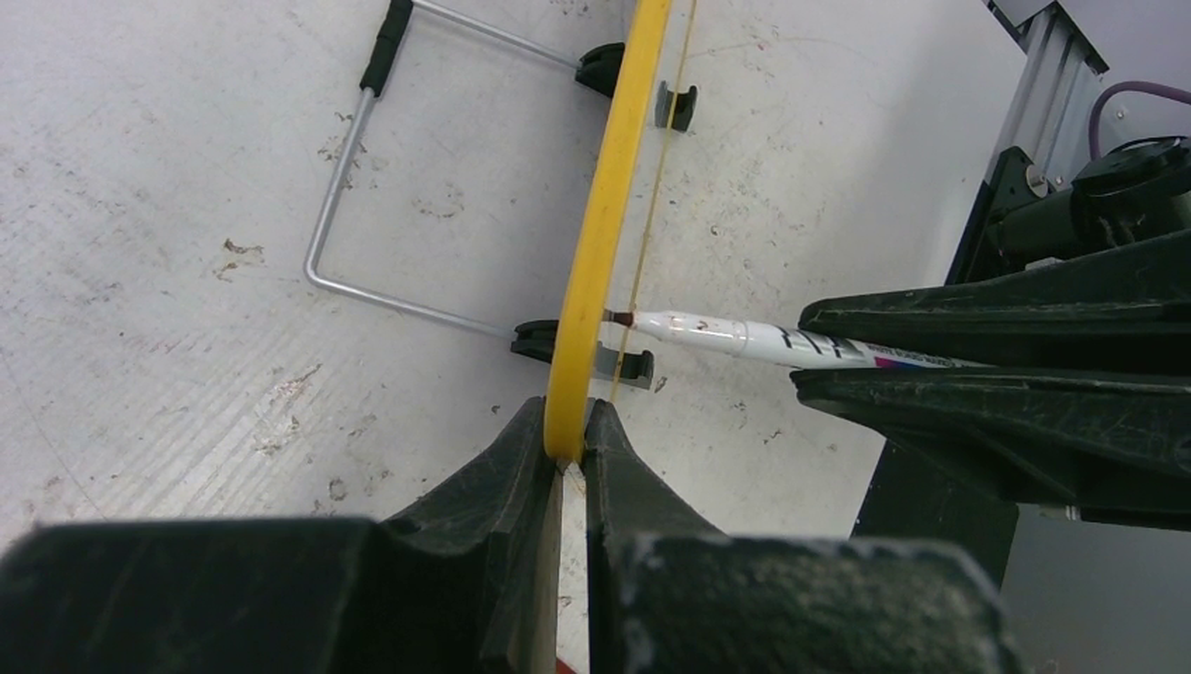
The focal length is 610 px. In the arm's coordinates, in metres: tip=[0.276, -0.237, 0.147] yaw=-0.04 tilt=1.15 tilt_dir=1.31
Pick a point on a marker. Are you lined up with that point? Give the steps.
Marker: at (787, 347)
Where the gripper would land, going straight down: (448, 442)
Offset right in the image ≈ 0.047 m
Offset up in the image ≈ 0.016 m
Image right, in the arm's axes = (cos(yaw), sin(yaw)) = (cos(-0.04), sin(-0.04)) = (0.999, -0.040)
Image up, in the arm's axes = (-sin(yaw), cos(yaw)) = (0.040, 0.999)
Move = offset right · image right + offset up · image up = 0.047 · (0.999, -0.040) + 0.016 · (0.040, 0.999) = (0.048, 0.014) m
Goal = tip + move = (0.276, -0.237) + (0.048, 0.014) = (0.324, -0.223) m
Length of the move = √(0.048² + 0.014²) = 0.050 m
Lined up (within 0.02 m)? 0.050 ≥ 0.02, so no
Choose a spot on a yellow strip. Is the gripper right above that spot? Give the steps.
Yellow strip: at (580, 319)
Where the gripper would land, going straight down: (448, 442)
Offset right in the image ≈ -0.022 m, ignoring height (the point only appears right of the landing spot because of the viewpoint)
Offset up in the image ≈ 0.008 m
Image right, in the arm's axes = (cos(yaw), sin(yaw)) = (cos(-0.04), sin(-0.04)) = (0.999, -0.040)
Image up, in the arm's axes = (-sin(yaw), cos(yaw)) = (0.040, 0.999)
Move = offset right · image right + offset up · image up = -0.022 · (0.999, -0.040) + 0.008 · (0.040, 0.999) = (-0.022, 0.009) m
Goal = tip + move = (0.276, -0.237) + (-0.022, 0.009) = (0.254, -0.228) m
Length of the move = √((-0.022)² + 0.009²) = 0.024 m
Lined up (within 0.02 m)? 0.024 ≥ 0.02, so no
